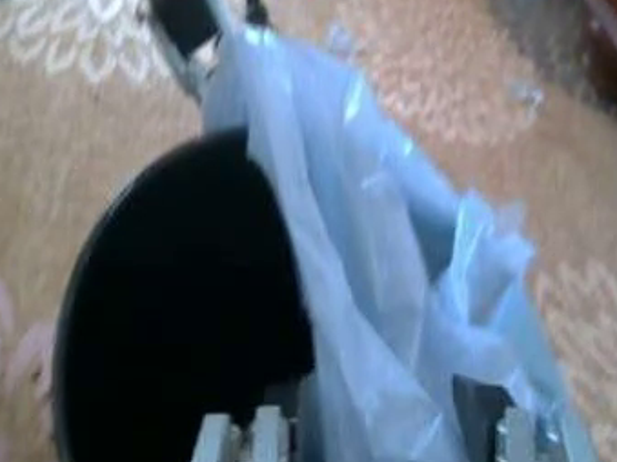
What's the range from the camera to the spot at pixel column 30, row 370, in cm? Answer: 47.6 centimetres
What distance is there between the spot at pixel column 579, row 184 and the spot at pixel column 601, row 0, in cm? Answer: 24.1 centimetres
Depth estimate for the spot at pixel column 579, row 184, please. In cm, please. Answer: 79.7 centimetres
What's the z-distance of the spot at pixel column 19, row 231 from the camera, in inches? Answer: 21.4 inches
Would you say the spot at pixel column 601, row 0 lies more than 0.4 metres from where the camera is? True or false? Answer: True
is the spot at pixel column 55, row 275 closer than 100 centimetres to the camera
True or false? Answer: True
